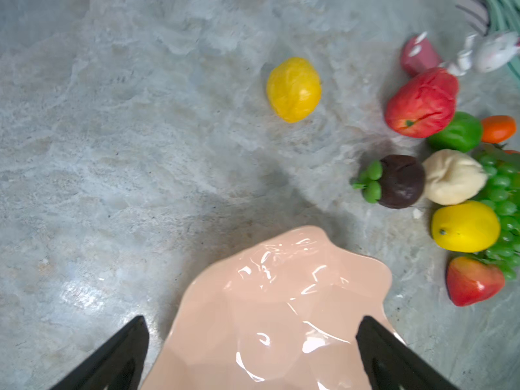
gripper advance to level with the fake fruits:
7 in
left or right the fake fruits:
right
